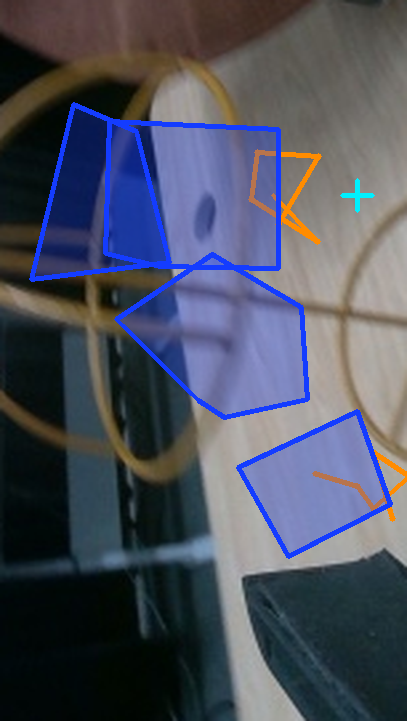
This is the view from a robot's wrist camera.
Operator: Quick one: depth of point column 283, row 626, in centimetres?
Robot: approx. 7.7 cm
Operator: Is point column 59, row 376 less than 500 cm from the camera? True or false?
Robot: true
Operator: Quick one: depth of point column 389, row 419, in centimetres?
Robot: approx. 35.3 cm
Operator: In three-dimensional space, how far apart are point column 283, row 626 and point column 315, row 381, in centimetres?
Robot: approx. 35.2 cm
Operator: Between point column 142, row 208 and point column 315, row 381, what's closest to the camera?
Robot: point column 315, row 381
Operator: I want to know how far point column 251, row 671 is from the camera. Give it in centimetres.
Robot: approx. 47.3 cm
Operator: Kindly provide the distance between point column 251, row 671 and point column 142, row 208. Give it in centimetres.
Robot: approx. 219.3 cm
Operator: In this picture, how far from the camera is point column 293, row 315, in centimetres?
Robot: approx. 45.0 cm
